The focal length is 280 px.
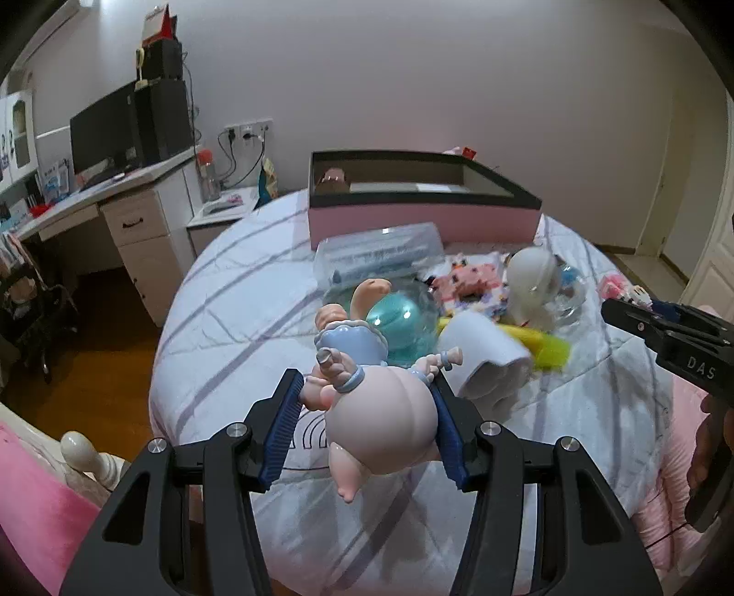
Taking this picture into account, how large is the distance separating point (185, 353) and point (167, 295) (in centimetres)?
112.0

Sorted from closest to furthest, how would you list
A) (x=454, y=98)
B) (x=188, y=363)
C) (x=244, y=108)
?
(x=188, y=363)
(x=244, y=108)
(x=454, y=98)

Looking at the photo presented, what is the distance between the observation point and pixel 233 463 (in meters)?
0.059

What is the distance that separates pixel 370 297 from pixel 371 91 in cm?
138.5

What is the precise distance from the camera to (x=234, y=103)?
100.6 centimetres

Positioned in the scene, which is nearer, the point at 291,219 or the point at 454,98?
the point at 291,219

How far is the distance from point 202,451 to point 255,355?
0.361 ft

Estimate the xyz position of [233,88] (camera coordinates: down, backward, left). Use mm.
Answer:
(-1010, -952, 599)

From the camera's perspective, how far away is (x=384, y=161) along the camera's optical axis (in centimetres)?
44.1

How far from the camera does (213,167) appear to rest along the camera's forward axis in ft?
3.652

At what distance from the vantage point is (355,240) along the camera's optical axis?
0.607 ft

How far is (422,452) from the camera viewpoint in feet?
0.270

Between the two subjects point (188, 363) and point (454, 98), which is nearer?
point (188, 363)

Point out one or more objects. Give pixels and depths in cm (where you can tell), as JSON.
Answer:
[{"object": "desk", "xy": [114, 201]}, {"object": "blue dress", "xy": [353, 344], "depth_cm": 11.0}, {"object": "teal dome", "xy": [404, 321], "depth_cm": 17.1}]

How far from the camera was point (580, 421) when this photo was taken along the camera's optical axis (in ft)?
0.422

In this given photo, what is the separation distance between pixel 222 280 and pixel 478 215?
0.270 metres

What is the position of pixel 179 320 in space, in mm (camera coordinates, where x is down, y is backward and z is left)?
(15, -198, 149)

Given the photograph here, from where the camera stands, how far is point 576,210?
1.625 metres
